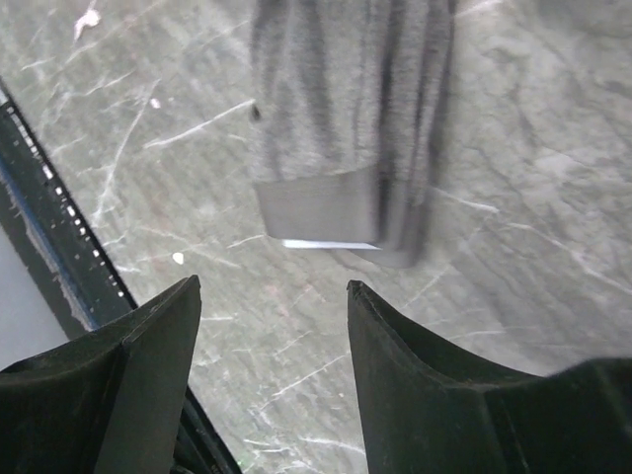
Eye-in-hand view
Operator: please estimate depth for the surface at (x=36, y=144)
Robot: approx. 35.3 centimetres
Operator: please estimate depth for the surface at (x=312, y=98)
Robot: approx. 19.5 centimetres
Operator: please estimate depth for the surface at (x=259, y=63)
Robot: approx. 20.3 centimetres
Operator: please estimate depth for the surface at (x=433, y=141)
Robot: approx. 19.8 centimetres
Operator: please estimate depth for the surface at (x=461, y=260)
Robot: approx. 20.7 centimetres
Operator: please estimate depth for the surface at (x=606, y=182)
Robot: approx. 17.2 centimetres
